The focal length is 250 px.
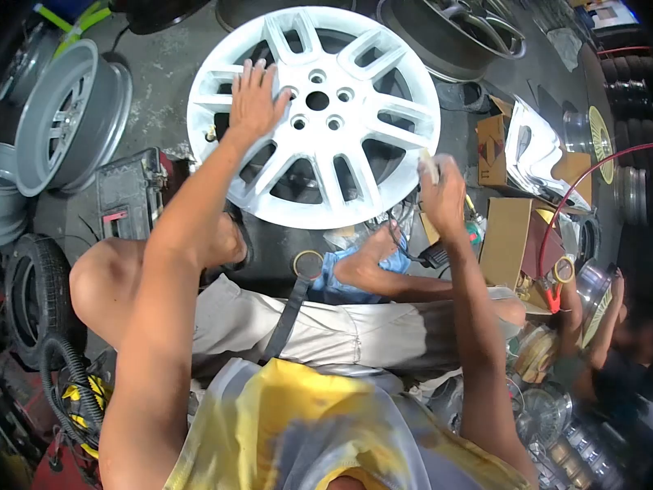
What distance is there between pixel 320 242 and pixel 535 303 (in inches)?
35.94

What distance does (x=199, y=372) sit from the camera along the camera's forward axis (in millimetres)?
271

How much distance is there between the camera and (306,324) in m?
0.383

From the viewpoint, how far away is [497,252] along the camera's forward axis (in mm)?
669

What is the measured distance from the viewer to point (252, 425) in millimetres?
181

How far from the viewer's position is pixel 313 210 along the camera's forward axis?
0.466 m

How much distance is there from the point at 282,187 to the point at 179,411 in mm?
598

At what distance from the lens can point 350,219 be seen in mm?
467

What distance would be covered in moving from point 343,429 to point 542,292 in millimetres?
1023

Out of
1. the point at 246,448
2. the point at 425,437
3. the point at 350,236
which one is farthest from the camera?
the point at 350,236

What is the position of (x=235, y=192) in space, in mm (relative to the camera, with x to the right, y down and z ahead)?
(-170, -100, 440)

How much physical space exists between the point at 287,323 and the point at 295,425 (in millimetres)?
164

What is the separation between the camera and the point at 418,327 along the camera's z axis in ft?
1.263

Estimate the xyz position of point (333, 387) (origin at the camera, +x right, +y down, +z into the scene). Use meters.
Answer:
(0.009, 0.189, 0.295)

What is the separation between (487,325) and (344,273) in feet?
1.333

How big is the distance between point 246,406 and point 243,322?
150mm

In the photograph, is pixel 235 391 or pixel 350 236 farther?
pixel 350 236

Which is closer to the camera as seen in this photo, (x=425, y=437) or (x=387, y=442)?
(x=387, y=442)

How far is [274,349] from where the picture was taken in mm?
327

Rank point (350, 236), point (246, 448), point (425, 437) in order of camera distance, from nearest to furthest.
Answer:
1. point (246, 448)
2. point (425, 437)
3. point (350, 236)

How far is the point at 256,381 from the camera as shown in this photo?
0.822 ft

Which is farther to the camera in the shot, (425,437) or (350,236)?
(350,236)

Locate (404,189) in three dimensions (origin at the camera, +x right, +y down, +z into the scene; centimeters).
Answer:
(15.3, -11.0, 47.5)
